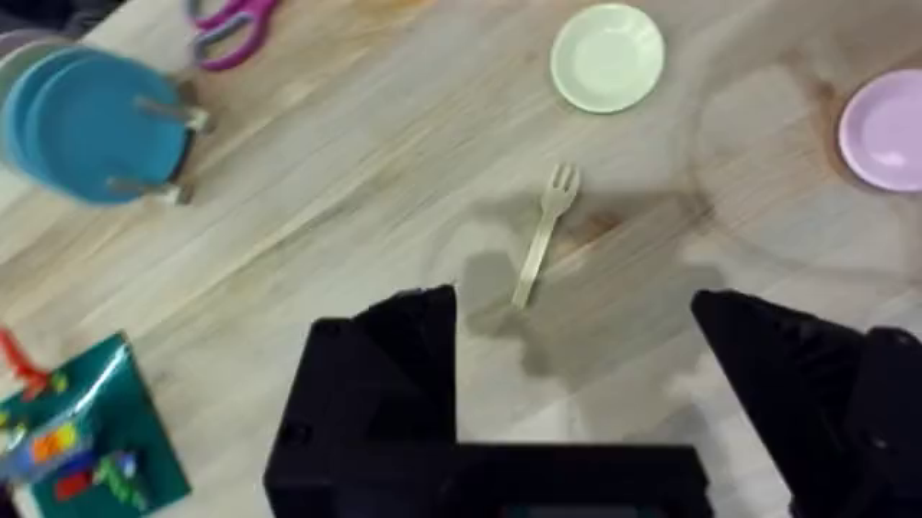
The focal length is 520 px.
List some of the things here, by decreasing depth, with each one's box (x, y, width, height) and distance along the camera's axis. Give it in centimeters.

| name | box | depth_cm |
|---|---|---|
| dark green tray | [0, 334, 190, 184] | 48.2 |
| red plastic toy | [55, 472, 37, 30] | 47.4 |
| beige toy fork | [513, 164, 68, 145] | 39.9 |
| pale green plate | [550, 3, 116, 111] | 38.9 |
| blue round container | [3, 49, 184, 155] | 38.0 |
| pink plate | [838, 69, 84, 122] | 35.0 |

